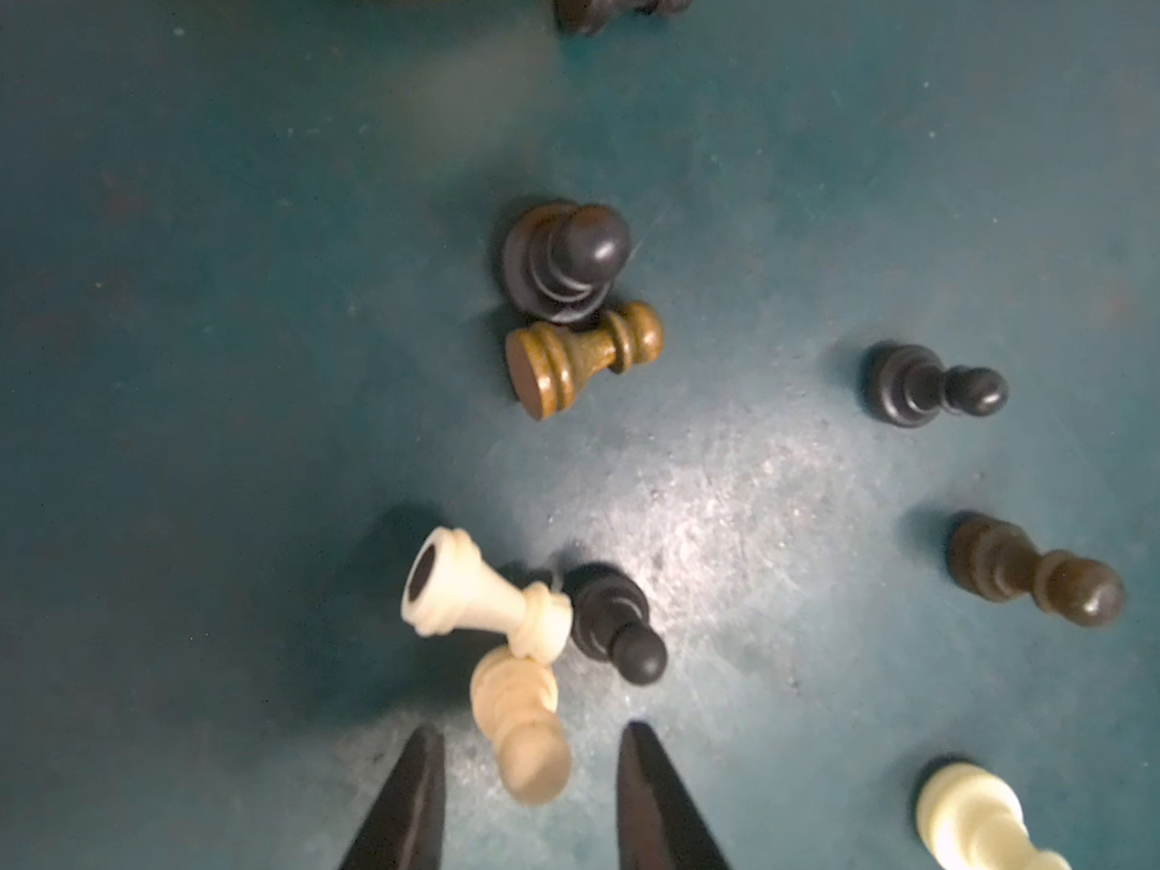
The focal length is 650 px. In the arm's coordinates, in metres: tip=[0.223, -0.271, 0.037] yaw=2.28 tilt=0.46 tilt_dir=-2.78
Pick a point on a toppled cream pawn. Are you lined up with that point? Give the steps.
Toppled cream pawn: pixel (519, 728)
Spot straight below the gripper: (527, 768)
Error right in the image: about 0.000 m
Error up in the image: about 0.004 m
Image right, in the arm's axes = (cos(yaw), sin(yaw)) = (cos(2.28), sin(2.28)) = (-0.651, 0.759)
Image up, in the arm's axes = (-sin(yaw), cos(yaw)) = (-0.759, -0.651)
Move = error right * image right + error up * image up = 0.000 * (-0.651, 0.759) + 0.004 * (-0.759, -0.651) = (-0.003, -0.003) m
Target = tip + move = (0.223, -0.271) + (-0.003, -0.003) = (0.220, -0.274) m
Length of the move = sqrt((-0.003)^2 + (-0.003)^2) = 0.004 m
Lined up (within 0.02 m)? 0.004 < 0.02, so yes
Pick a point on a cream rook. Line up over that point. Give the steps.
Cream rook: pixel (477, 593)
Spot straight below the gripper: (527, 768)
Error right in the image: about -0.006 m
Error up in the image: about 0.022 m
Image right, in the arm's axes = (cos(yaw), sin(yaw)) = (cos(2.28), sin(2.28)) = (-0.651, 0.759)
Image up, in the arm's axes = (-sin(yaw), cos(yaw)) = (-0.759, -0.651)
Move = error right * image right + error up * image up = -0.006 * (-0.651, 0.759) + 0.022 * (-0.759, -0.651) = (-0.013, -0.019) m
Target = tip + move = (0.223, -0.271) + (-0.013, -0.019) = (0.210, -0.290) m
Length of the move = sqrt((-0.013)^2 + (-0.019)^2) = 0.023 m
Lined up to begin with (within 0.02 m)? 0.023 >= 0.02, so no
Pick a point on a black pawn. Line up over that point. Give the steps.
Black pawn: pixel (616, 625)
Spot straight below the gripper: (527, 768)
Error right in the image: about 0.018 m
Error up in the image: about 0.015 m
Image right, in the arm's axes = (cos(yaw), sin(yaw)) = (cos(2.28), sin(2.28)) = (-0.651, 0.759)
Image up, in the arm's axes = (-sin(yaw), cos(yaw)) = (-0.759, -0.651)
Move = error right * image right + error up * image up = 0.018 * (-0.651, 0.759) + 0.015 * (-0.759, -0.651) = (-0.023, 0.004) m
Target = tip + move = (0.223, -0.271) + (-0.023, 0.004) = (0.200, -0.267) m
Length of the move = sqrt((-0.023)^2 + 0.004^2) = 0.023 m
Lined up to begin with (within 0.02 m)? 0.023 >= 0.02, so no
